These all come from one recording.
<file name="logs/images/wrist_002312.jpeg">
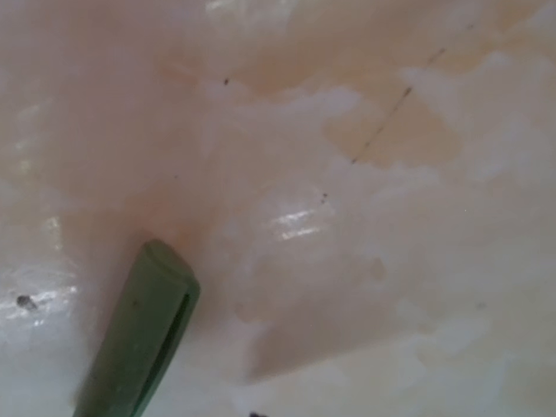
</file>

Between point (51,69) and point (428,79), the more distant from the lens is point (428,79).
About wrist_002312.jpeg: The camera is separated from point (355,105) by three inches.
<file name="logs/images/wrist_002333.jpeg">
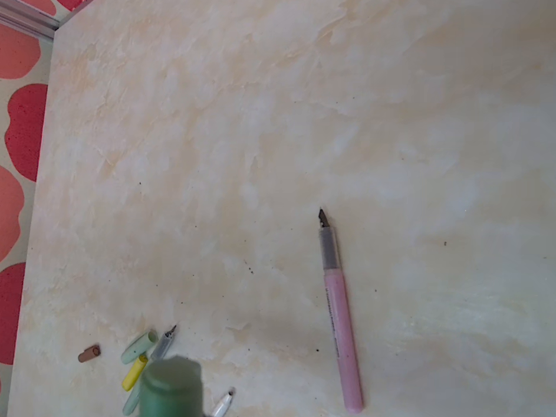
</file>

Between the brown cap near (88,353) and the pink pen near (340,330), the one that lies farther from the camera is the brown cap.
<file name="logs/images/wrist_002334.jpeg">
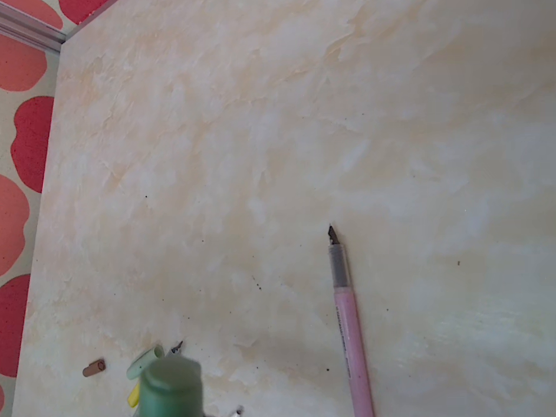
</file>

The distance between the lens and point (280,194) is thirteen inches.
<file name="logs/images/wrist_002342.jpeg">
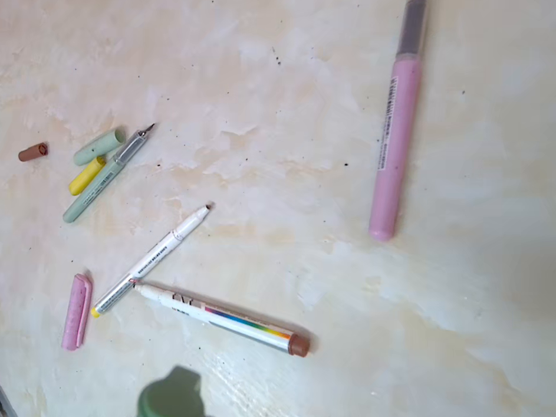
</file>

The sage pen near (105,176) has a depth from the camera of twelve inches.
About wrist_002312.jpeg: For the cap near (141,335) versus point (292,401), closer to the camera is the cap near (141,335).
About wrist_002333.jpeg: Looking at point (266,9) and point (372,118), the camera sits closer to point (372,118).
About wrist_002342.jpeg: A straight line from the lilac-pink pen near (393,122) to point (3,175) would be sixteen inches long.
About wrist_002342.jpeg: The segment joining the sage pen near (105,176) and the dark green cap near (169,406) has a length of eleven inches.
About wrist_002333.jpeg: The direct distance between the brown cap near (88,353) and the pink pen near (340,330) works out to thirteen inches.
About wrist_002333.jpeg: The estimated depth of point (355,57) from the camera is twelve inches.
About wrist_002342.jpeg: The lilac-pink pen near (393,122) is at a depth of eight inches.
